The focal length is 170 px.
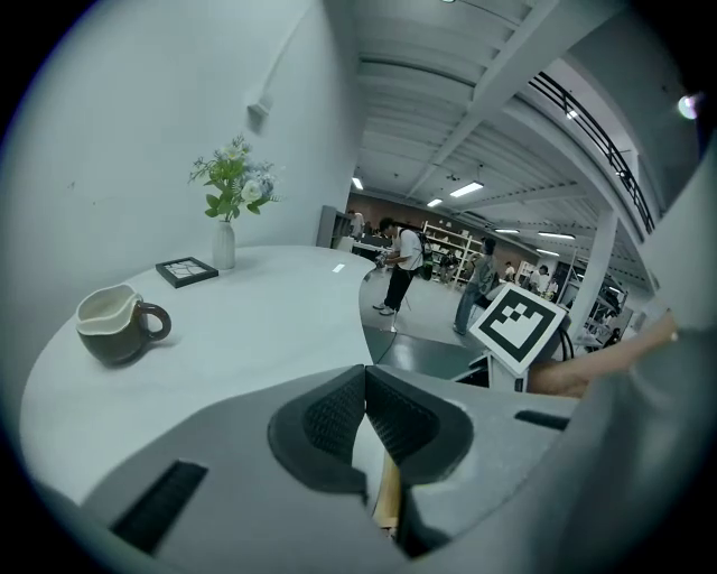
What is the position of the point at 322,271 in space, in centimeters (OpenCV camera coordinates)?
(-13.3, -4.4, 57.0)

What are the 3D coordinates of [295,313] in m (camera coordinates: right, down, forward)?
(-0.124, 0.054, 0.304)

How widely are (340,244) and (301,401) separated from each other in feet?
6.674

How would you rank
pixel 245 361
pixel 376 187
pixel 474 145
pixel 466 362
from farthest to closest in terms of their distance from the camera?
pixel 376 187, pixel 474 145, pixel 466 362, pixel 245 361

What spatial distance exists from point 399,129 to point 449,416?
127.10 inches

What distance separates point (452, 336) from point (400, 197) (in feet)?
13.298

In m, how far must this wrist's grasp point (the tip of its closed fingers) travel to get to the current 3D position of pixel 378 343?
1.420

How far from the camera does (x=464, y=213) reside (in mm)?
4465

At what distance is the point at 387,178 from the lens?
14.099 feet

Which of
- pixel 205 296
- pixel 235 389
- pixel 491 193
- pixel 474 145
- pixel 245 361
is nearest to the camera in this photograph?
pixel 235 389

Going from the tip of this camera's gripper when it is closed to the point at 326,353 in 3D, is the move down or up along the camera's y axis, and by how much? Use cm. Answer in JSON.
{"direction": "down", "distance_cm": 4.5}

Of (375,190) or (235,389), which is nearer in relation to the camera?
(235,389)

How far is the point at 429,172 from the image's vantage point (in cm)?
297.5

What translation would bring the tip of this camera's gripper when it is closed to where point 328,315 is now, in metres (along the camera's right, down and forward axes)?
(-0.071, 0.008, 0.217)

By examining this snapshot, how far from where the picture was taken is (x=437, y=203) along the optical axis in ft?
14.404

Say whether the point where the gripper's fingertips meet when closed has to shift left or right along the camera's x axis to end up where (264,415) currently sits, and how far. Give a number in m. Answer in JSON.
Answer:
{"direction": "left", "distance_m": 0.045}

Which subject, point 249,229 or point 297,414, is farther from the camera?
point 249,229

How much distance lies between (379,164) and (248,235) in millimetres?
4000

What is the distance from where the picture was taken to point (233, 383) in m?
0.143

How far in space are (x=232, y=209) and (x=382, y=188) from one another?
4999 millimetres

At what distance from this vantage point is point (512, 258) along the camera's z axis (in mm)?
4379

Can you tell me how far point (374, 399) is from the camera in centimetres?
9.3

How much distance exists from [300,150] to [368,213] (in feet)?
13.744

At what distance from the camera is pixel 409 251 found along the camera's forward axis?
2002 mm

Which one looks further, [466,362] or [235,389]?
[466,362]

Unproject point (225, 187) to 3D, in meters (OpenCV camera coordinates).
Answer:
(-0.290, -0.209, 0.277)

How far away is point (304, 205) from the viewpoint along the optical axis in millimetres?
1074
